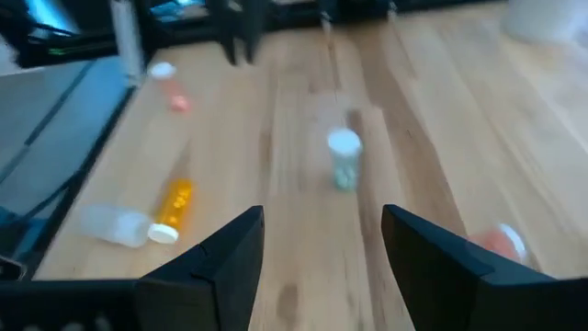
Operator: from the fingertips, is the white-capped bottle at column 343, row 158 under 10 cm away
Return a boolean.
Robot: False
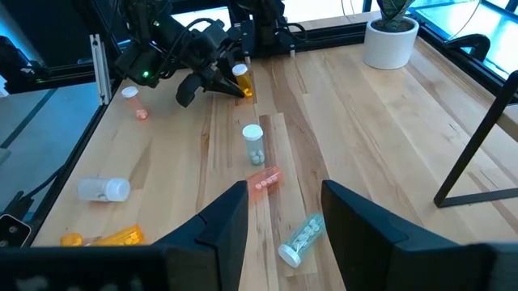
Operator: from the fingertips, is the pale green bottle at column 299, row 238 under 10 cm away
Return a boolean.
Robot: False
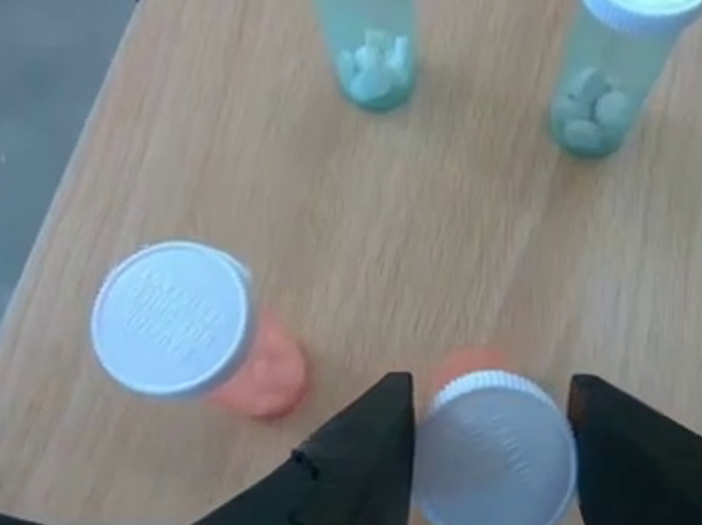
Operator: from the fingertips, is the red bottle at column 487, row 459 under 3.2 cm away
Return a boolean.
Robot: True
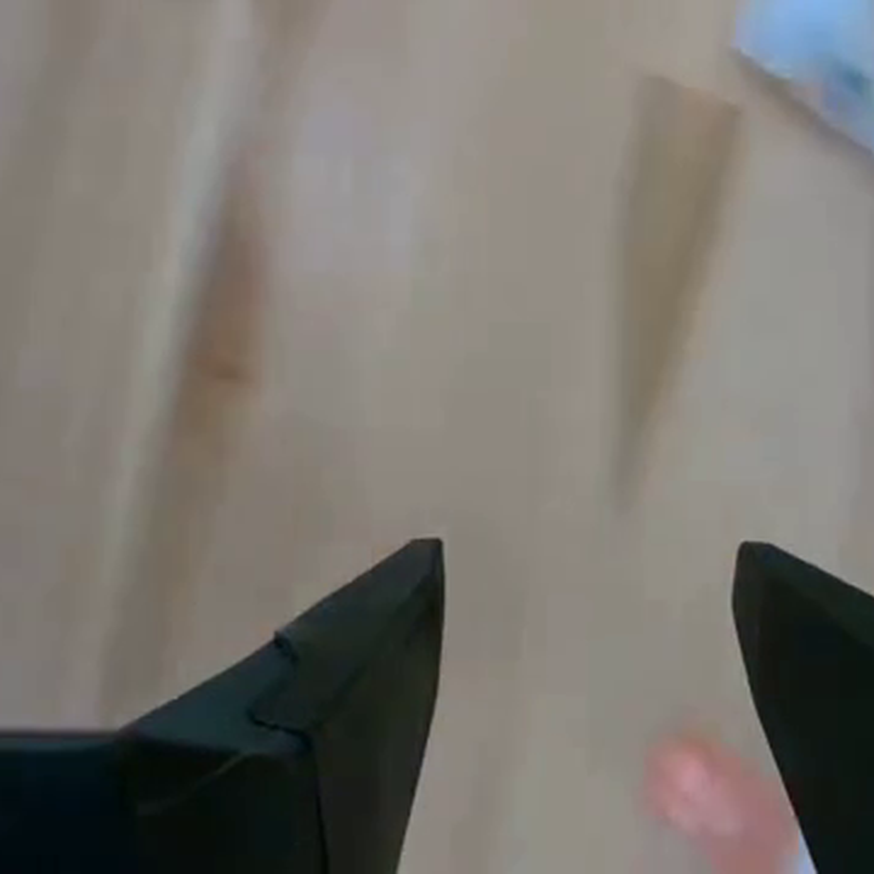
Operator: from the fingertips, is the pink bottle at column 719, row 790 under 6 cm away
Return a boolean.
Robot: False
